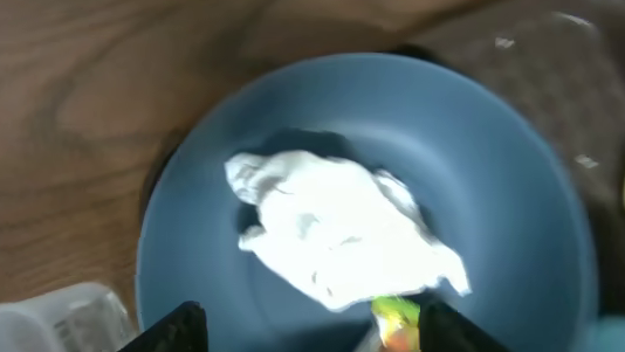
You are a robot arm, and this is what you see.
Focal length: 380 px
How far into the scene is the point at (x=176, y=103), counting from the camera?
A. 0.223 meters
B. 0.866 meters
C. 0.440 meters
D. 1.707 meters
A.
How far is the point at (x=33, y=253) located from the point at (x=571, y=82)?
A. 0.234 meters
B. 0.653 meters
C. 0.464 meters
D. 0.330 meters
D.
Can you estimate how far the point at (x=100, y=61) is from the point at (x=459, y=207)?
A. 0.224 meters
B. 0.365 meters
A.
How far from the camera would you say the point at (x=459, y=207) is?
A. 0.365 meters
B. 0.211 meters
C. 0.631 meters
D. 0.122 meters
B.
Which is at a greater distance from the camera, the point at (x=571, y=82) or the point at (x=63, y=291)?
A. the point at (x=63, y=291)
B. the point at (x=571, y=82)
B.
